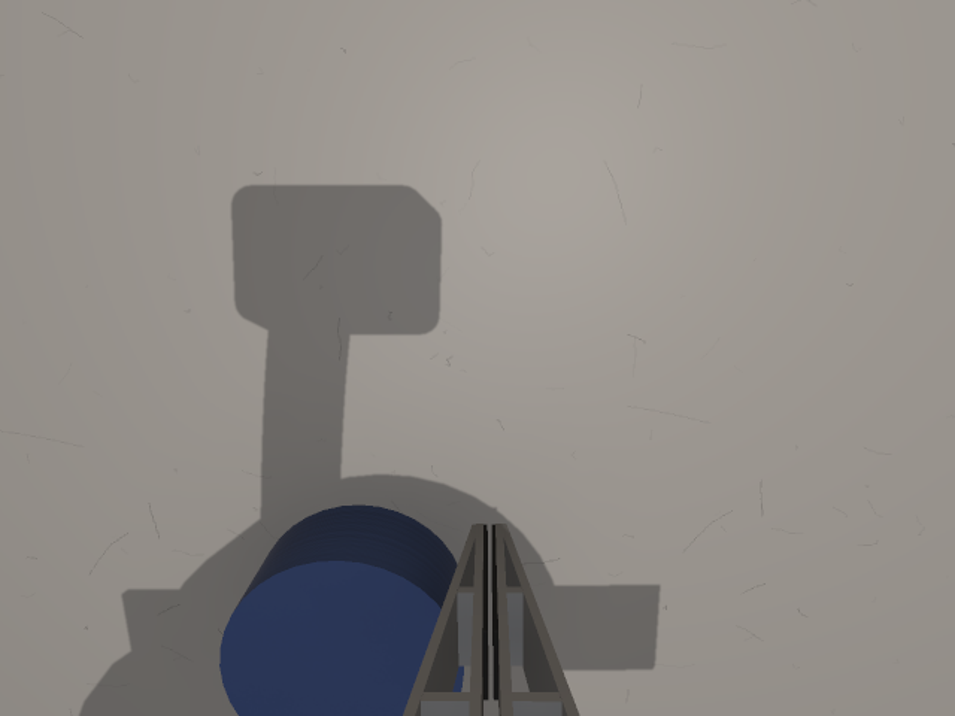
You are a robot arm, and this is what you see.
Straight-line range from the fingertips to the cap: 0.037 m.
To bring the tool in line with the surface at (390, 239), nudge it left.
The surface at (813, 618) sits 0.094 m from the gripper's fingertips.
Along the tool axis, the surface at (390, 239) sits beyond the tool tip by 0.013 m.
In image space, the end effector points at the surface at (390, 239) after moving up.
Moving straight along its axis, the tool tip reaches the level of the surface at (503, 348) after 0.013 m.
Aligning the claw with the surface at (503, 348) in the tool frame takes 0.003 m to the right and 0.047 m up.
